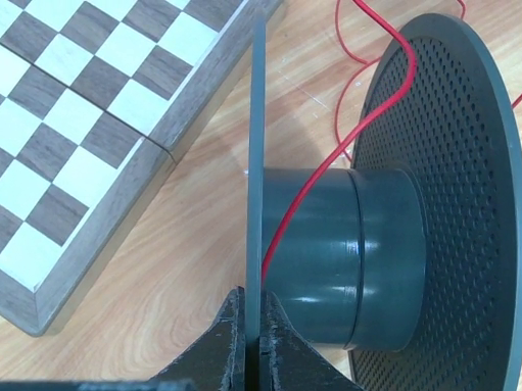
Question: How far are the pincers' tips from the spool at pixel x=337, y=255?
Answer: 4.8 centimeters

